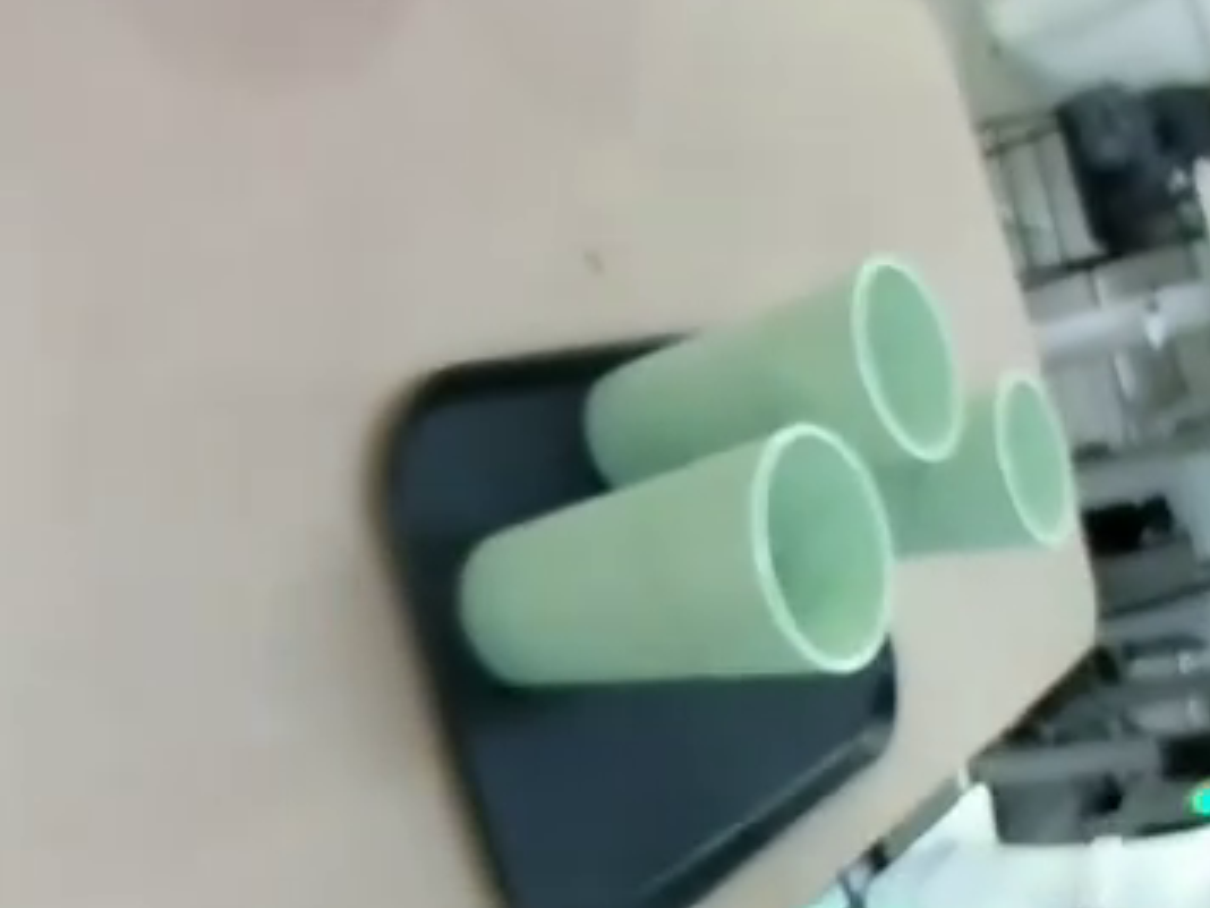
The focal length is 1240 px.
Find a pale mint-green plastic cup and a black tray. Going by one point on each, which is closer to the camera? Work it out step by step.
Pale mint-green plastic cup: at (735, 566), depth ≈ 40.8 cm
Black tray: at (623, 797), depth ≈ 56.1 cm
Comparison: 40.8 < 56.1
Answer: pale mint-green plastic cup
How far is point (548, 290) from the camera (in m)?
0.58
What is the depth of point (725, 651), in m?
0.43
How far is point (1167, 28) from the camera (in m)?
3.71
